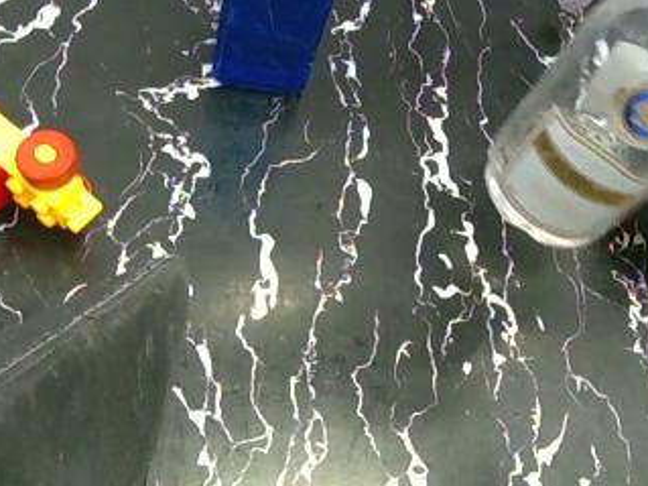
**please estimate depth for the surface at (606,480)
Round it. Tell me briefly.**
Looks like 44 cm.

**the wine bottle located at (620,127) or the surface at (90,466) nearer to camera
Tell me briefly.**
The surface at (90,466), by the look of it.

**Find which of the surface at (1,129) and the surface at (100,102) lies farther from the camera. Tell me briefly.**
Farther: the surface at (100,102)

**Is the surface at (319,482) or the surface at (92,385) the nearer one? Answer in a sentence.**
The surface at (92,385) is the nearer one.

**From where this photo was taken, how far away is the surface at (35,198)? Round it. Tell me briefly.**
About 40 cm from the camera.

**What is the distance between the wine bottle located at (620,127) and the surface at (90,466), measured point to point? Round it. Tell me briefly.**
Approximately 30 cm.

